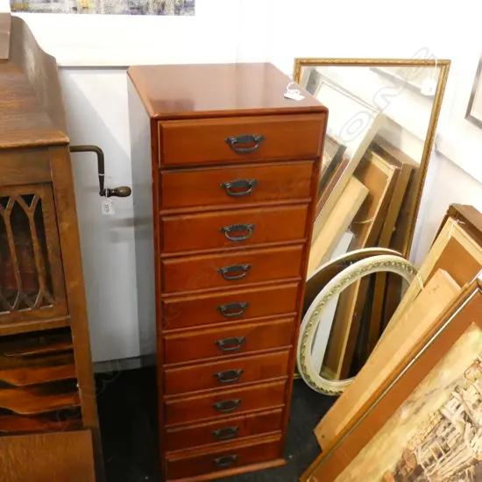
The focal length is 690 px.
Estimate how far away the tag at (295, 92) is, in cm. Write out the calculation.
Edges: (284, 96), (305, 96)
Real span ≈ 5.3 cm
Span in pixels = 305 - 284 = 21 px
Depth = focal length * real span / span in pixels = 690 * 5.3 / 21 = 174.1 cm
